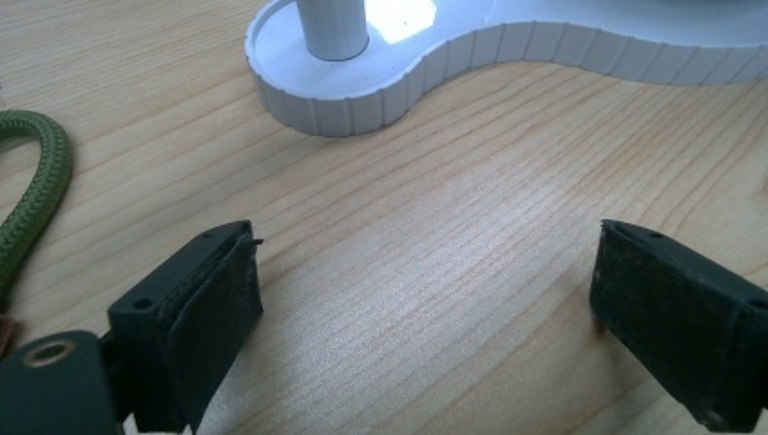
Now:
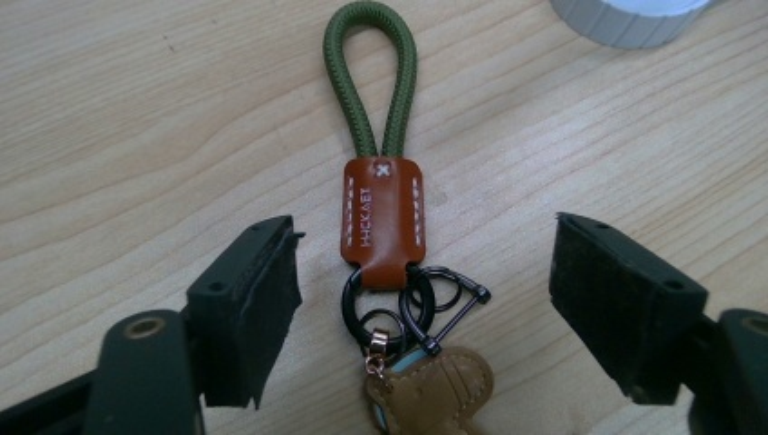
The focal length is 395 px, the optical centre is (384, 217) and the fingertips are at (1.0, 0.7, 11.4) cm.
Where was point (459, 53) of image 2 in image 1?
[133, 160]
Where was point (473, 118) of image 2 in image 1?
[127, 238]
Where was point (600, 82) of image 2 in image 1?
[299, 178]
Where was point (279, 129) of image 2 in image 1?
out of view
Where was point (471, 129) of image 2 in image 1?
[120, 254]
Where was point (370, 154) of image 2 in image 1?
out of view
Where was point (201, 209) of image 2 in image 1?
out of view
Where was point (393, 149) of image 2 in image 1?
out of view
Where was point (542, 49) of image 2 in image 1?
[236, 147]
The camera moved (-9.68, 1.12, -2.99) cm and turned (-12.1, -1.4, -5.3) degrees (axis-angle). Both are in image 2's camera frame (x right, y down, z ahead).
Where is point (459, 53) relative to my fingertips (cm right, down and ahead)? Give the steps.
Match in image 1: (133, 160)
Lens distortion: small
With the camera's turn undone = (133, 160) rotated by (12.1, 1.4, 5.3) degrees = (142, 48)
Shift in x = 142 - 459 = -317 px
Pixels from centre = 142 - 384 = -242 px
Depth = (focal length * move right - pixels from centre * move ahead) / shift = (395 * (-9.68) - (-242) * (-2.99)) / (-317) = (-3823.6 - 723.58) / (-317) = -4547.18 / (-317) = 14.3 cm
Right of the camera = (x - centre x) * depth / focal length = (459 - 384) * 14.3 / 395 = 2.7 cm
Down from the camera = (y - centre y) * depth / focal length = (53 - 217) * 14.3 / 395 = -5.9 cm
From the fingertips = (right, down, depth) - fingertips = (2.7, -5.9, 14.3) - (1.0, 0.7, 11.4) = (1.7, -6.6, 2.9) cm
Between the fingers? no
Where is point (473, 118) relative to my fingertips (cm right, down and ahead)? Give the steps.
Match in image 1: (127, 238)
Lens distortion: small
With the camera's turn undone = (127, 238) rotated by (12.1, 1.4, 5.3) degrees = (139, 131)
Shift in x = 139 - 473 = -334 px
Pixels from centre = 139 - 384 = -245 px
Depth = (focal length * move right - pixels from centre * move ahead) / shift = (395 * (-9.68) - (-245) * (-2.99)) / (-334) = (-3823.6 - 732.55) / (-334) = -4556.15 / (-334) = 13.6 cm
Right of the camera = (x - centre x) * depth / focal length = (473 - 384) * 13.6 / 395 = 3.1 cm
Down from the camera = (y - centre y) * depth / focal length = (118 - 217) * 13.6 / 395 = -3.4 cm
From the fingertips = (right, down, depth) - fingertips = (3.1, -3.4, 13.6) - (1.0, 0.7, 11.4) = (2.1, -4.1, 2.2) cm
Between the fingers? no
